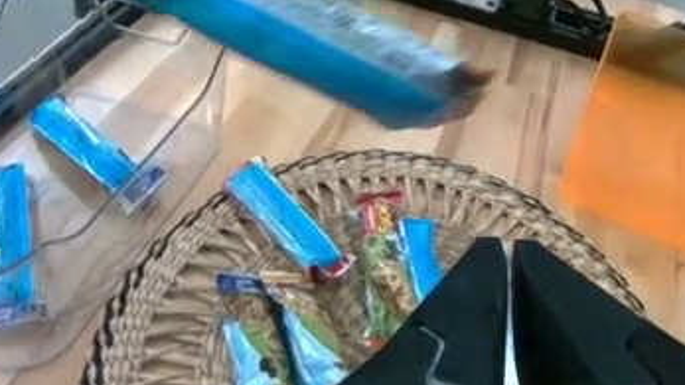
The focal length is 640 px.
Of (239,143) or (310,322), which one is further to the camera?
(239,143)

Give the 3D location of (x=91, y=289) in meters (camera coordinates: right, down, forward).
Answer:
(-0.158, 0.061, 0.445)

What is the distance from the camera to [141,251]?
467mm

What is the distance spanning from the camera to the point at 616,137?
0.592 meters

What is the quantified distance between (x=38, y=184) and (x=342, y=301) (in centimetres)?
23.6

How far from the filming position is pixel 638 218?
0.506m

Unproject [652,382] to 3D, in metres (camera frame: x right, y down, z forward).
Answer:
(0.029, 0.018, 0.058)

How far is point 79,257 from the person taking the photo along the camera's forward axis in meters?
0.461

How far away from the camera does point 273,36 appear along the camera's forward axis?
0.548 ft

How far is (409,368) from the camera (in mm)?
64

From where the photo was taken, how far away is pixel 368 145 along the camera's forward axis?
0.556 m

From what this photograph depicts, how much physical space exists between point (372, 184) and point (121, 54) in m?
0.265

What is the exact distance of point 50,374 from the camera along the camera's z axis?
408mm

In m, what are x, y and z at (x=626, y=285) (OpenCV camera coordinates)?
(0.220, 0.073, 0.472)

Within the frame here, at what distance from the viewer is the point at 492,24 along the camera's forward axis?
2.277 ft

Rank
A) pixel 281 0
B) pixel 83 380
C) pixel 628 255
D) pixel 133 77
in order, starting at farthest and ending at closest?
pixel 133 77 → pixel 628 255 → pixel 83 380 → pixel 281 0

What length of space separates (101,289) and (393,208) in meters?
0.200

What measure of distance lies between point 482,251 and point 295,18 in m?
0.091

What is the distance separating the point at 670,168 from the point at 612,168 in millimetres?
112

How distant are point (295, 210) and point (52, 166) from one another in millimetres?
186

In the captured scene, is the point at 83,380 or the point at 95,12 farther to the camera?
the point at 95,12

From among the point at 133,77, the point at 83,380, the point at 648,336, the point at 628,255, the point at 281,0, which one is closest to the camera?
the point at 648,336

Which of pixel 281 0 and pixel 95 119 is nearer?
pixel 281 0
